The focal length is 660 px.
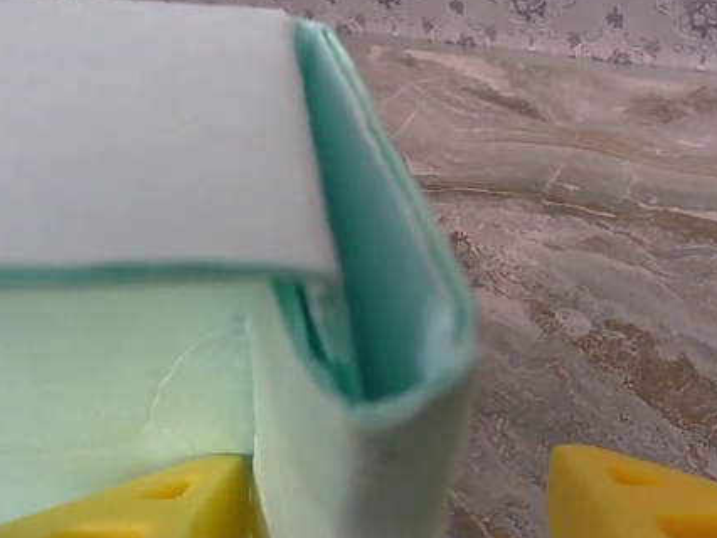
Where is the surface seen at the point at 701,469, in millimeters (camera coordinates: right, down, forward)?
(122, 71, 231)

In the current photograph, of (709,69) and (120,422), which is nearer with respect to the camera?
(120,422)

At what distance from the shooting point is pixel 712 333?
26.4 cm

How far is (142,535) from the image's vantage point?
0.07 meters

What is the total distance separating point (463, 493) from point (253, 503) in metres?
0.17

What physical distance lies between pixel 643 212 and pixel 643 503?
0.27 metres

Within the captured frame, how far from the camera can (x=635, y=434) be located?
245mm

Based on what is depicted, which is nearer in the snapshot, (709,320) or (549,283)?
(709,320)

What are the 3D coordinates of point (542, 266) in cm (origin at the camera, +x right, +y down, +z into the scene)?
(8.8, -0.1, 30.9)

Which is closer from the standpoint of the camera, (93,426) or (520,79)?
(93,426)

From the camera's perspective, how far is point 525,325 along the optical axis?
11.38 inches

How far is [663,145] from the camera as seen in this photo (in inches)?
13.57

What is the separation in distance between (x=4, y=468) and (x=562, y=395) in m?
0.22

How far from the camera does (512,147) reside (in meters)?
0.37

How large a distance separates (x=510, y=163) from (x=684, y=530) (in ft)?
1.01

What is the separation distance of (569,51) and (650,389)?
0.28 meters

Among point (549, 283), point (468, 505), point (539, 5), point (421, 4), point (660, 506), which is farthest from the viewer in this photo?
point (421, 4)

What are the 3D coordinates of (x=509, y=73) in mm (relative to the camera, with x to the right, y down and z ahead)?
(99, -129, 422)

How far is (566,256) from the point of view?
1.015 ft

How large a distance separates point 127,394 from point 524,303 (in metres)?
0.24

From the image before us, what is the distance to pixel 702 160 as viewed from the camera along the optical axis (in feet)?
1.09

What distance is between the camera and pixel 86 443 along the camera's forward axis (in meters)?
0.09

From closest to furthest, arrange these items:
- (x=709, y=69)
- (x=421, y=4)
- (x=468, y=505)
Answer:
1. (x=468, y=505)
2. (x=709, y=69)
3. (x=421, y=4)
